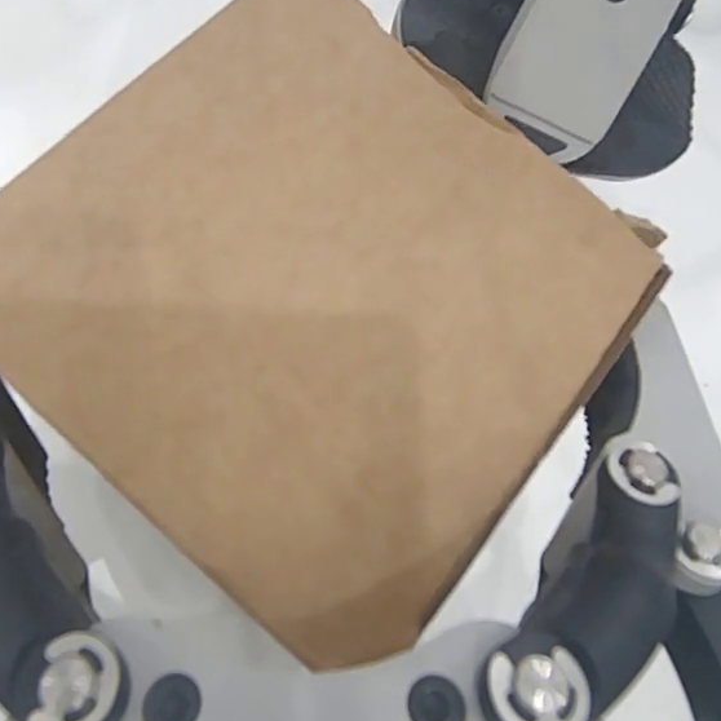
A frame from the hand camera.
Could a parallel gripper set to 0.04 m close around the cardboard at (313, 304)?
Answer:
nope
